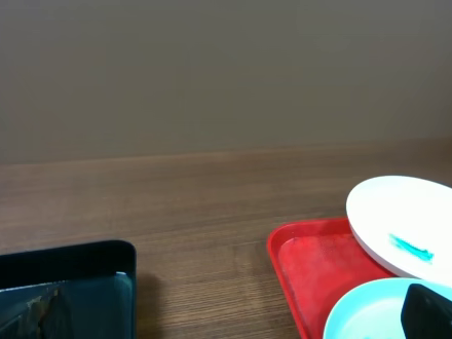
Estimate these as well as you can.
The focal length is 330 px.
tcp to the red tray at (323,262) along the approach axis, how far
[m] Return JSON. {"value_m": 0.220}
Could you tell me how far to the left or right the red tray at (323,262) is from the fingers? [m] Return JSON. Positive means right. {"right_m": 0.093}
